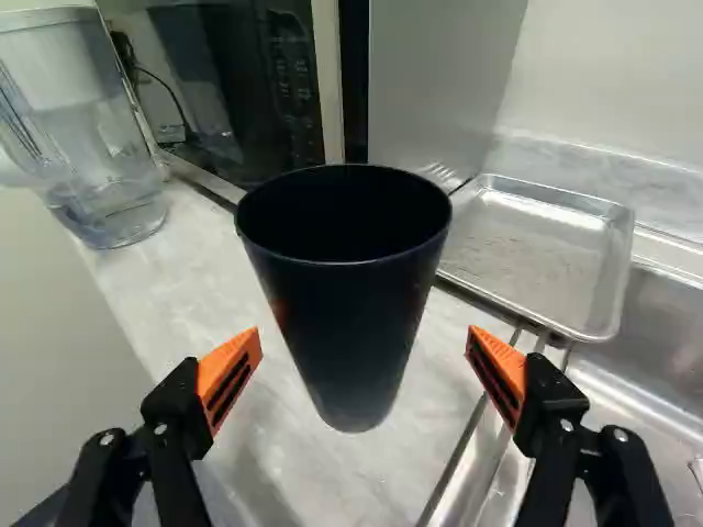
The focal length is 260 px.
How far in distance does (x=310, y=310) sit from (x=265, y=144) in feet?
0.785

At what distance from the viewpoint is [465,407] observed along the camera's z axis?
20.5 cm

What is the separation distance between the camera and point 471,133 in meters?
0.385

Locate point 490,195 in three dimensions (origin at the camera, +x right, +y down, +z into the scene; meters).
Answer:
(0.237, -0.144, 0.481)

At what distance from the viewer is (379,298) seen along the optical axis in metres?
0.091

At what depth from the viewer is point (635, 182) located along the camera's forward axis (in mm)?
390

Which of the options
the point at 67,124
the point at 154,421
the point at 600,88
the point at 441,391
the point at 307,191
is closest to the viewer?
the point at 154,421

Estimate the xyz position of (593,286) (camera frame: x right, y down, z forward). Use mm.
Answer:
(264, 14, 295)

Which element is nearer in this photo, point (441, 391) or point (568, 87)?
point (441, 391)

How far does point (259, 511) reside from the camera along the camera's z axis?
6.34 inches

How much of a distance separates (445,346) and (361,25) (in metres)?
0.254

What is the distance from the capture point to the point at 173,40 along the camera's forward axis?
299 millimetres

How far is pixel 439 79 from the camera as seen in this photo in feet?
0.857

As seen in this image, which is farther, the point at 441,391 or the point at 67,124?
the point at 67,124

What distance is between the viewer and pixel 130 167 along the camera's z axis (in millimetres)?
351

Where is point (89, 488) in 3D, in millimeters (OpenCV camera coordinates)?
(-91, 71, 82)

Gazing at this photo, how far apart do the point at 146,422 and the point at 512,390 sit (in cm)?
15.8

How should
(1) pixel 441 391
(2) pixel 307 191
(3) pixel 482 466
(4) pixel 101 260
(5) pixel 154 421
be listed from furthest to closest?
1. (4) pixel 101 260
2. (1) pixel 441 391
3. (3) pixel 482 466
4. (2) pixel 307 191
5. (5) pixel 154 421

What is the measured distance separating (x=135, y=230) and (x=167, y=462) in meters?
0.402

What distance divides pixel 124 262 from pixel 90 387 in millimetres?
168

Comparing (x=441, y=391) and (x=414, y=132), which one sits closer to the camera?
(x=441, y=391)

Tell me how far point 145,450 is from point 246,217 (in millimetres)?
99

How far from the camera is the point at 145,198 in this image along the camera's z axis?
1.243ft
